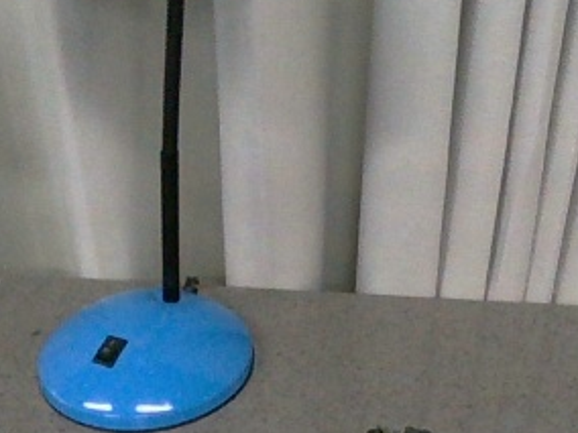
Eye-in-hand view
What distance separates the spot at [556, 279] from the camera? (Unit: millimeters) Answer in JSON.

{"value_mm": 603}

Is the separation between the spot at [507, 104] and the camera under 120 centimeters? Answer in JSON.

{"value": true}

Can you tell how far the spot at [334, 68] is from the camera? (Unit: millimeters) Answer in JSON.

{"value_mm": 567}

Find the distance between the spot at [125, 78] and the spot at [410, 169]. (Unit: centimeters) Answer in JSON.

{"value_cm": 20.5}

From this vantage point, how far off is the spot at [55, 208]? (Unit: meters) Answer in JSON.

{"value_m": 0.636}

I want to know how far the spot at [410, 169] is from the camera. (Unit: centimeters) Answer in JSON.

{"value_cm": 55.9}

